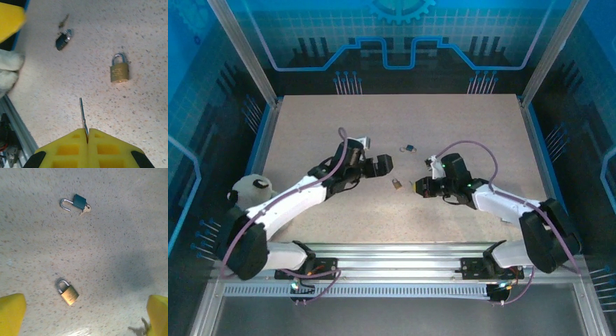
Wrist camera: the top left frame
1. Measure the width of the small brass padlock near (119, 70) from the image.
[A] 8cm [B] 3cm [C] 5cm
B
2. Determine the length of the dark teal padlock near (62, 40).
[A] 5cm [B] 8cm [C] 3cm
A
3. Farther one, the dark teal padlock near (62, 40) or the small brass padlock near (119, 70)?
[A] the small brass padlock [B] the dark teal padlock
B
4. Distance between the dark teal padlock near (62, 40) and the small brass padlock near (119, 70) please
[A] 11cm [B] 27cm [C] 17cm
C
